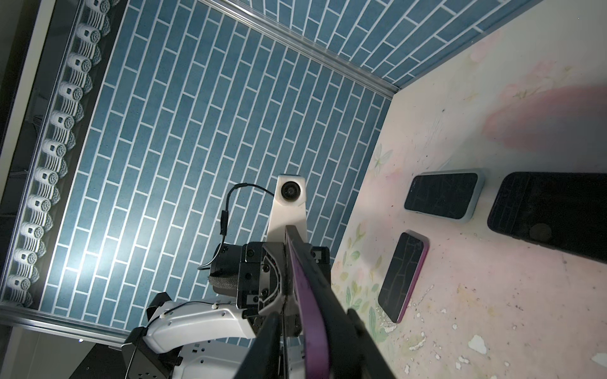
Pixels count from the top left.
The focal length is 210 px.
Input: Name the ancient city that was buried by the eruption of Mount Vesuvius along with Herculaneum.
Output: Pompeii
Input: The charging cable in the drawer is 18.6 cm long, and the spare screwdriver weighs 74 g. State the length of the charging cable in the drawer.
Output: 18.6 cm
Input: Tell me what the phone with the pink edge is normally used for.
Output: It is normally used for making calls, sending messages and running apps.
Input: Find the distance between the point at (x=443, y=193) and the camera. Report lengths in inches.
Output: 14.2in
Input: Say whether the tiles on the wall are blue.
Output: Yes, they are blue.
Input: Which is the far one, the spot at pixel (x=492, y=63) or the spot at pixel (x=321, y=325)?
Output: The spot at pixel (x=492, y=63)
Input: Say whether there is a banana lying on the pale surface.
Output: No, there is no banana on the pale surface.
